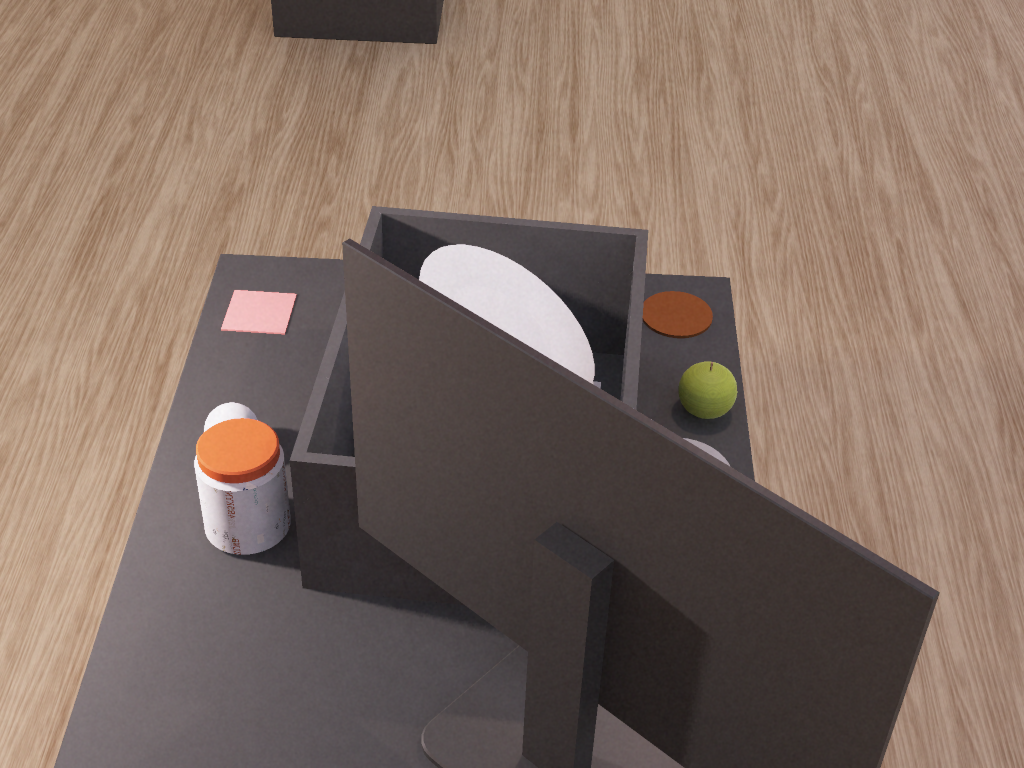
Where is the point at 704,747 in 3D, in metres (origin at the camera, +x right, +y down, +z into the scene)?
(0.144, 0.273, 1.085)

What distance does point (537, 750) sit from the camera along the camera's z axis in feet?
3.978

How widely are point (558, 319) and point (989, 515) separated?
139.5 cm

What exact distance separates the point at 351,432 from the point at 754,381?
150.5 centimetres

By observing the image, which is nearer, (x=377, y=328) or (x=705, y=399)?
(x=377, y=328)

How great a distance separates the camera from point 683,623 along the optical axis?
1.027m

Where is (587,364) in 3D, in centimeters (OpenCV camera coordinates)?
(7.7, -2.0, 147.6)

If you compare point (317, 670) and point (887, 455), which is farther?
point (887, 455)

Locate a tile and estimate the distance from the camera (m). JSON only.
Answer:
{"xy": [259, 312], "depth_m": 1.693}

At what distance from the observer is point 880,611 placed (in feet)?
2.884

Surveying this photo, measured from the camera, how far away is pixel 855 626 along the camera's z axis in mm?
901

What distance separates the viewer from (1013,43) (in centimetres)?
396.0

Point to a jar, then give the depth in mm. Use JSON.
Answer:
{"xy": [242, 486], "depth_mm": 1347}

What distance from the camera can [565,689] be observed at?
3.713 ft

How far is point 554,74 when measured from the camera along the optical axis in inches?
147.98

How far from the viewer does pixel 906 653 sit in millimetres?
881

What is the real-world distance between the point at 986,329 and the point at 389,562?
201.2cm

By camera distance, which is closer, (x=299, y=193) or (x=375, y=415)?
(x=375, y=415)

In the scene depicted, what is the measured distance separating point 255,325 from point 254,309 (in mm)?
30
